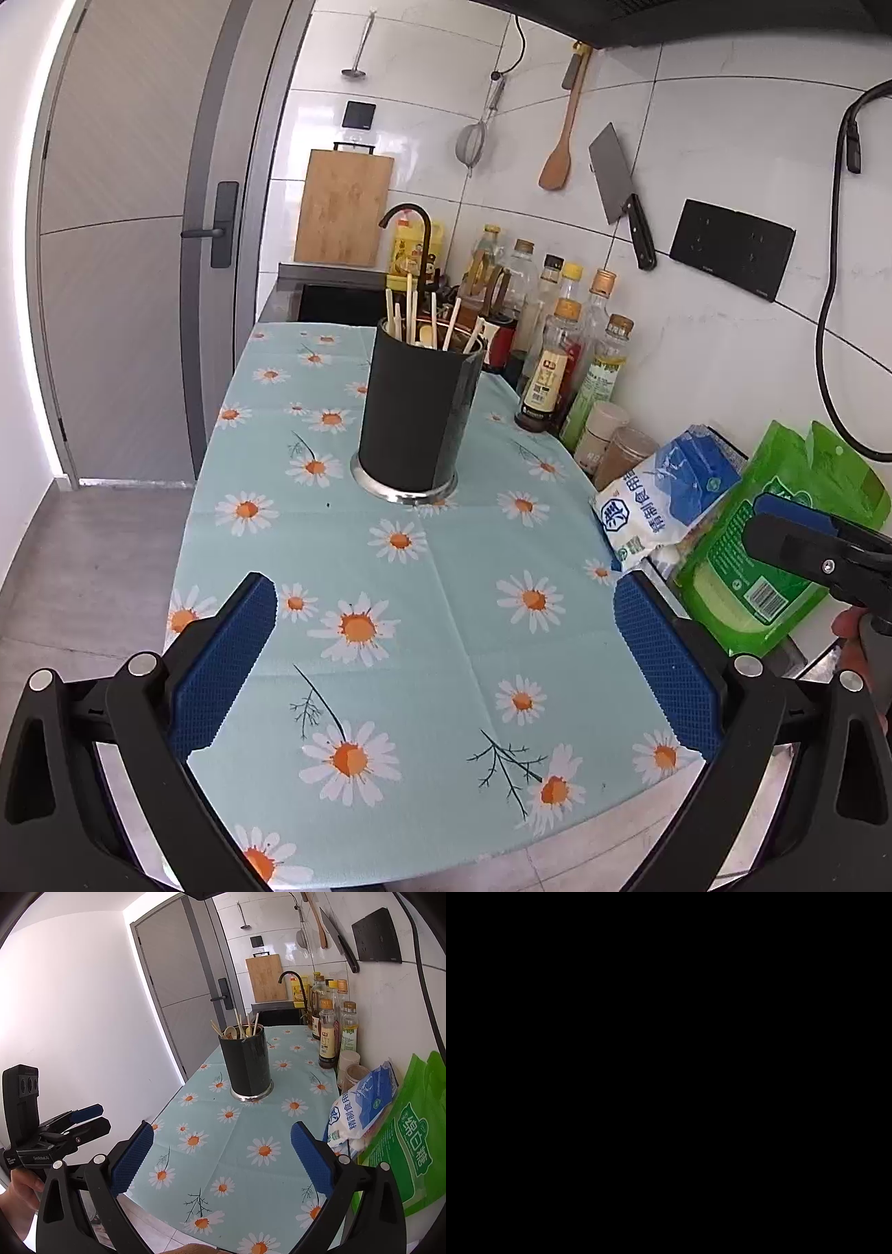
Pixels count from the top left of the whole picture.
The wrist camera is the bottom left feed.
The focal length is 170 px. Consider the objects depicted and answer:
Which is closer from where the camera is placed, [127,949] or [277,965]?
[277,965]

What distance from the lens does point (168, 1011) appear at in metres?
1.63

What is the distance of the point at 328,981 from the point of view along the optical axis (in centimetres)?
41.6

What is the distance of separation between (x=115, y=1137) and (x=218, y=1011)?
4.948 feet

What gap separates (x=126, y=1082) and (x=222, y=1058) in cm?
120.2

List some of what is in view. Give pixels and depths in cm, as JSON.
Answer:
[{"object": "spoon", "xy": [231, 1031], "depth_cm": 43.0}]

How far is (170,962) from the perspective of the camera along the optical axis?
1290 millimetres

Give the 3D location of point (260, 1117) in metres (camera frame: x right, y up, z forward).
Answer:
(0.086, -0.093, 0.370)

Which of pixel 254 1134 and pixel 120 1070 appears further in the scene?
pixel 120 1070

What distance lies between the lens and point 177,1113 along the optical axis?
454 millimetres

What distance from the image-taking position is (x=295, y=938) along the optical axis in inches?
32.77

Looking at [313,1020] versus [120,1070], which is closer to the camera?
[313,1020]

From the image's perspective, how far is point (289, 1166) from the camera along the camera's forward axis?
9.88 inches

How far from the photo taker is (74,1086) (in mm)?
980

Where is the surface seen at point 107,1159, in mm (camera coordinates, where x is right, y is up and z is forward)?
(-58, -42, 65)

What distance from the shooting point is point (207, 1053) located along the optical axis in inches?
69.96

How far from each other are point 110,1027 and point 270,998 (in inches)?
54.36

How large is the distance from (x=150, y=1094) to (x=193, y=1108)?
1.43 meters
